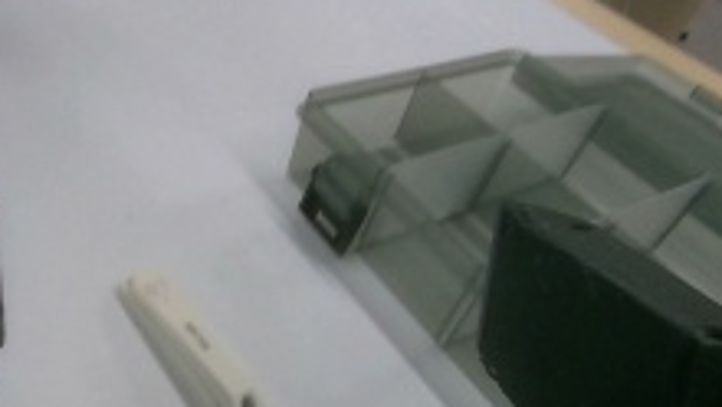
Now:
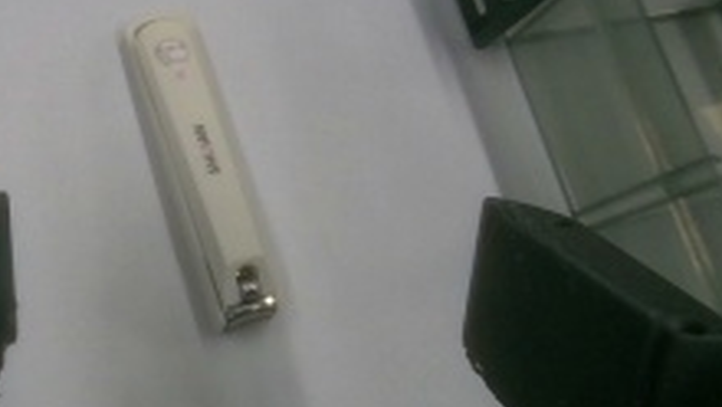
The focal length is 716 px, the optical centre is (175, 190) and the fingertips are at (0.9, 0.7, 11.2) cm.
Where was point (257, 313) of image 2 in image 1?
out of view
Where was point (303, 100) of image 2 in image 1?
[245, 307]
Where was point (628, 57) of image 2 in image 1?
[435, 245]
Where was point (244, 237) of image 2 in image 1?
[240, 376]
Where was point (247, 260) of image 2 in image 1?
[246, 391]
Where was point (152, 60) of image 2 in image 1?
[145, 295]
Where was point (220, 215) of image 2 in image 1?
[219, 369]
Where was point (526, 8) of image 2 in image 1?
[358, 222]
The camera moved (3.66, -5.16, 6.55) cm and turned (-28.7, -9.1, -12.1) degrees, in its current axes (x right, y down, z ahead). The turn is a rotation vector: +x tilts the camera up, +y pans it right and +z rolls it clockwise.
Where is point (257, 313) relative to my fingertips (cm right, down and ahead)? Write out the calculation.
Match in image 1: out of view, so can't triangulate
Estimated depth ≈ 14.0 cm
Right of the camera = (x − centre x) × depth ÷ focal length = (257 − 175) × 14.0 ÷ 716 = 1.6 cm
Down from the camera = (y − centre y) × depth ÷ focal length = (313 − 190) × 14.0 ÷ 716 = 2.4 cm
Offset = (right, down, depth) − fingertips = (1.6, 2.4, 14.0) − (0.9, 0.7, 11.2) = (0.7, 1.7, 2.8) cm
Between the fingers? no
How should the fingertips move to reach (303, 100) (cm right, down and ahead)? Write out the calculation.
Match in image 1: (245, 307)
Lens distortion: small
Corrected for the turn = (245, 307) rotated by (28.7, 9.1, 12.1) degrees = (382, -36)
Parallax in y = -36 − 100 = -136 px
Pixels from centre = -36 − 190 = -226 px
Depth = (focal length × move down − pixels from centre × move ahead) ÷ parallax = (716 × (-5.16) − (-226) × 6.55) ÷ (-136) = (-3694.56 − (-1480.3)) ÷ (-136) = -2214.26 ÷ (-136) = 16.3 cm
Right of the camera = (x − centre x) × depth ÷ focal length = (303 − 175) × 16.3 ÷ 716 = 2.9 cm
Down from the camera = (y − centre y) × depth ÷ focal length = (100 − 190) × 16.3 ÷ 716 = -2.0 cm
Offset = (right, down, depth) − fingertips = (2.9, -2.0, 16.3) − (0.9, 0.7, 11.2) = (2.0, -2.7, 5.1) cm
Between the fingers? no
